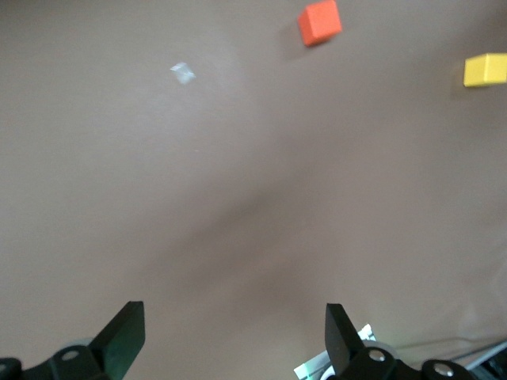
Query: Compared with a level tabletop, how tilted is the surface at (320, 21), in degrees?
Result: 1
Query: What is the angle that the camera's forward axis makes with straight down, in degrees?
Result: 15
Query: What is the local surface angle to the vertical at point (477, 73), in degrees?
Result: 5
